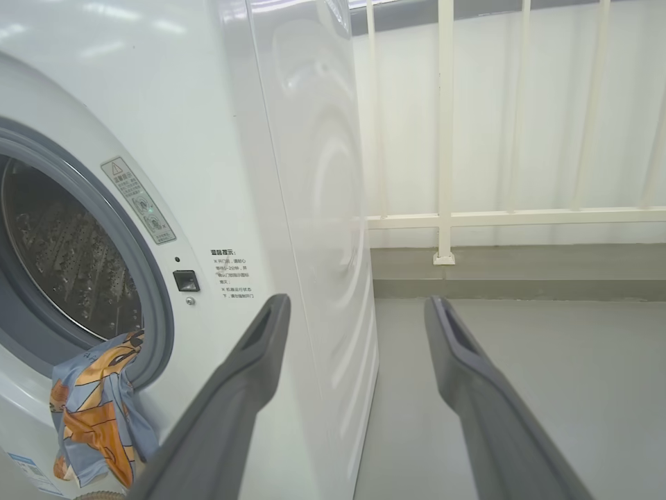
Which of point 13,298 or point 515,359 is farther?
point 515,359

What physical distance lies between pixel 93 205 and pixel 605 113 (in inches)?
48.34

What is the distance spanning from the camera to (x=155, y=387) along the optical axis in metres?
0.409

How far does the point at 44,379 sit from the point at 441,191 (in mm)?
1066

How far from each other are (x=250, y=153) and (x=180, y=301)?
171 mm

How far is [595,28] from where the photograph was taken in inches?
35.06

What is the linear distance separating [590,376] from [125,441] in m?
0.870

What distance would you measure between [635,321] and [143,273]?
3.661ft

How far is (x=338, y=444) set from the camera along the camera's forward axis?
1.515 ft

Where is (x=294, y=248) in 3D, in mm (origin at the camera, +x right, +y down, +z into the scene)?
(-35, -1, 321)

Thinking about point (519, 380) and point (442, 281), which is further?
point (442, 281)

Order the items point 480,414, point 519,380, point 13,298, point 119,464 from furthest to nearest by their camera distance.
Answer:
point 519,380 > point 13,298 > point 119,464 > point 480,414

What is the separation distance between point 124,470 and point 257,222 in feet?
1.188

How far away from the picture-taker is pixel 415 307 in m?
1.094

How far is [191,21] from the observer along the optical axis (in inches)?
8.84

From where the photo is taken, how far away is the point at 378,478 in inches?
22.30

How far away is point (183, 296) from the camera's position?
336mm

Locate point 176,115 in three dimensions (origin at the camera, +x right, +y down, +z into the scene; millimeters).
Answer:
(-109, -93, 250)

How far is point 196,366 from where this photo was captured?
370 mm

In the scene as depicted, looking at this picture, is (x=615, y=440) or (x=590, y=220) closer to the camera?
(x=615, y=440)

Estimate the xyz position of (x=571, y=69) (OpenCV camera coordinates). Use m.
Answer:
(0.661, -0.502, 0.938)

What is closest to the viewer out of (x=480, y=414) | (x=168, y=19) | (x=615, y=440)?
(x=480, y=414)

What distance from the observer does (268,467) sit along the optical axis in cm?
38.0
